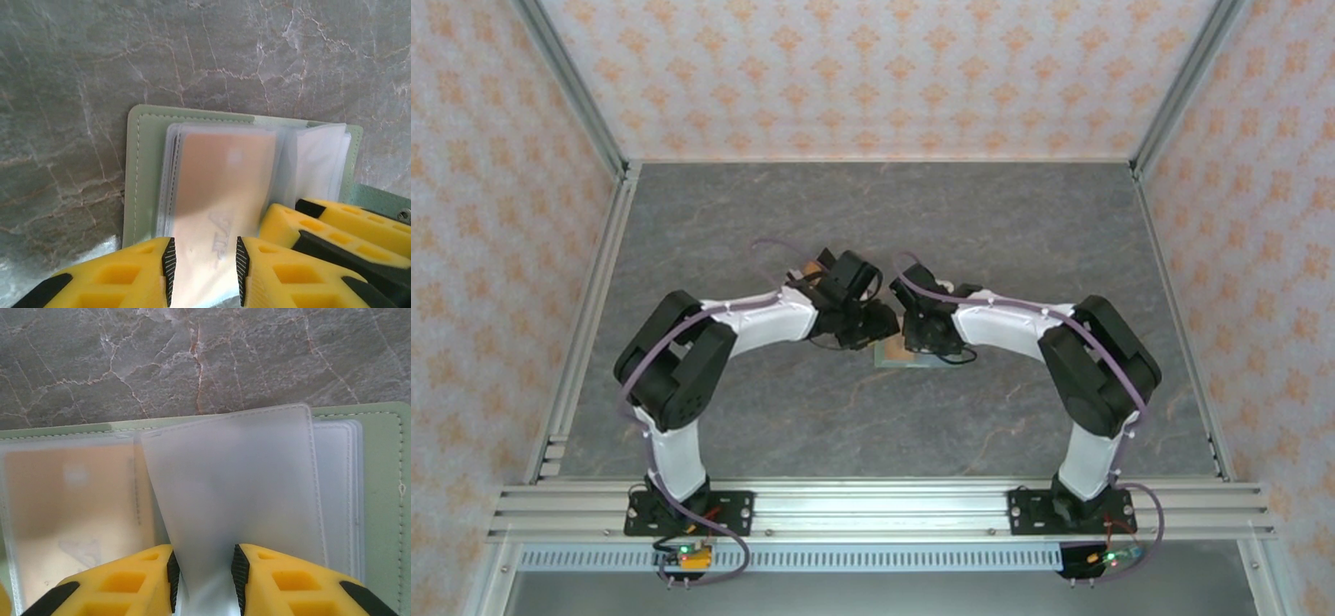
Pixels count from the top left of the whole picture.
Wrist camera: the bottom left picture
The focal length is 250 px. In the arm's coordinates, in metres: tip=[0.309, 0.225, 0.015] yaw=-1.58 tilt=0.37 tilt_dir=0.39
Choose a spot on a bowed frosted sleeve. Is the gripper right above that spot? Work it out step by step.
Bowed frosted sleeve: pixel (238, 482)
Going straight down, the gripper lands at: (209, 554)
Error right in the picture: about 0.011 m
Error up in the picture: about 0.028 m
Picture right, in the arm's axes = (cos(yaw), sin(yaw)) = (cos(-1.58), sin(-1.58)) = (-0.009, -1.000)
Picture up, in the arm's axes = (-sin(yaw), cos(yaw)) = (1.000, -0.009)
Move = error right * picture right + error up * picture up = 0.011 * (-0.009, -1.000) + 0.028 * (1.000, -0.009) = (0.028, -0.011) m
New position = tip + move = (0.309, 0.225) + (0.028, -0.011) = (0.337, 0.214) m
Distance to move = sqrt(0.028^2 + (-0.011)^2) = 0.030 m
Lined up (within 0.02 m)? 0.030 >= 0.02, so no
